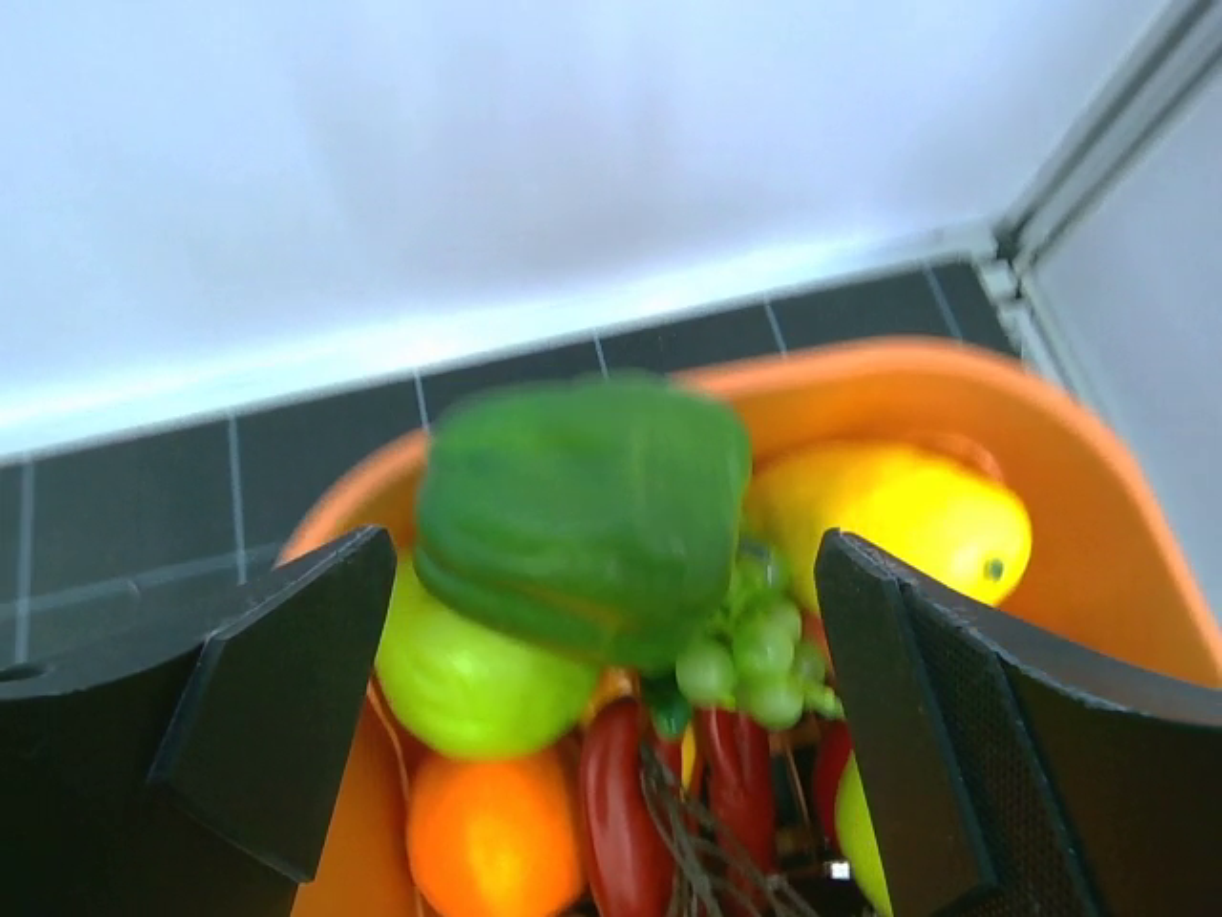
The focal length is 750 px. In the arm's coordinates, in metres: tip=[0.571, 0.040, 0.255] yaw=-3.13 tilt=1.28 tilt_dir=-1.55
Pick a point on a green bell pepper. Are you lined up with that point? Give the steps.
Green bell pepper: pixel (583, 505)
Spot straight below the gripper: (602, 590)
Error right in the image ≈ -0.005 m
Error up in the image ≈ 0.020 m
Image right, in the arm's axes = (cos(yaw), sin(yaw)) = (cos(-3.13), sin(-3.13)) = (-1.000, -0.012)
Image up, in the arm's axes = (-sin(yaw), cos(yaw)) = (0.012, -1.000)
Move = error right × image right + error up × image up = -0.005 × (-1.000, -0.012) + 0.020 × (0.012, -1.000) = (0.005, -0.020) m
Target = tip + move = (0.571, 0.040) + (0.005, -0.020) = (0.576, 0.020) m
Distance to move = √(0.005² + (-0.020)²) = 0.021 m
Lined up (within 0.02 m)? 0.021 ≥ 0.02, so no
